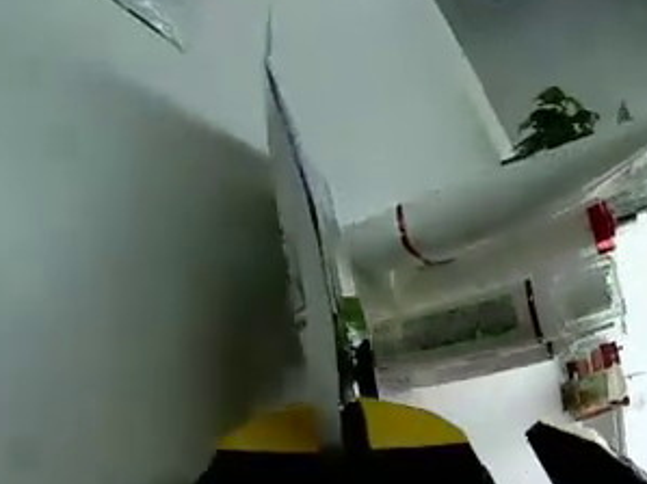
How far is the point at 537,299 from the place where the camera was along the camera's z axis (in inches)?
7.23

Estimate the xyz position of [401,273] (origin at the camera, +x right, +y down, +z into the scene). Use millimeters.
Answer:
(40, 16, 232)

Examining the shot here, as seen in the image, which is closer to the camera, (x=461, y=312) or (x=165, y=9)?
(x=165, y=9)

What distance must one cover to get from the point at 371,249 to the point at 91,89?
0.484ft

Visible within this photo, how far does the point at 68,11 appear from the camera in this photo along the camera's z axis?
11.8 centimetres

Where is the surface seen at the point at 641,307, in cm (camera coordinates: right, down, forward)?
(164.0, 38.8, 193.9)

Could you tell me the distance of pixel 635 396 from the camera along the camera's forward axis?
1.825 m

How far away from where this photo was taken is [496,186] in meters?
0.191

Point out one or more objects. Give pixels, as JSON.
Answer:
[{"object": "sachet", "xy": [304, 243]}]

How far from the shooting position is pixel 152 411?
113 millimetres

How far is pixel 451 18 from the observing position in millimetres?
2984

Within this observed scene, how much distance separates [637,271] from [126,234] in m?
2.544

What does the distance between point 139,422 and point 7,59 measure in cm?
10.5

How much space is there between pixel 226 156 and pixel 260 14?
10.9 centimetres

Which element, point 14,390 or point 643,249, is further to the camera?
point 643,249

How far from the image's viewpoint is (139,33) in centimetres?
14.6

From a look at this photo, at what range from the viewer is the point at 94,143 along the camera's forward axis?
12.0cm

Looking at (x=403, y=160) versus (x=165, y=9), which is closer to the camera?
(x=165, y=9)
